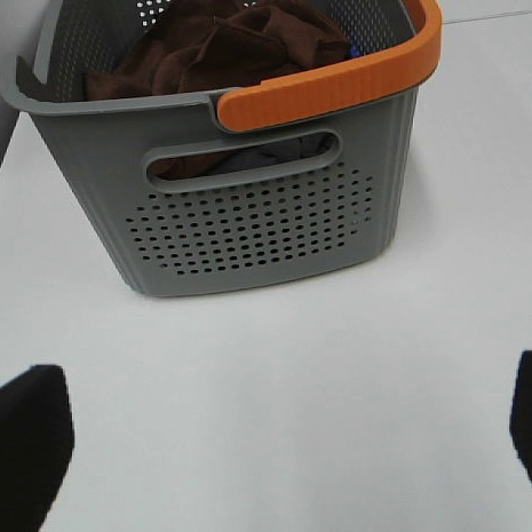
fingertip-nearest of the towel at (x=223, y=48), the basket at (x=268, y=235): the basket
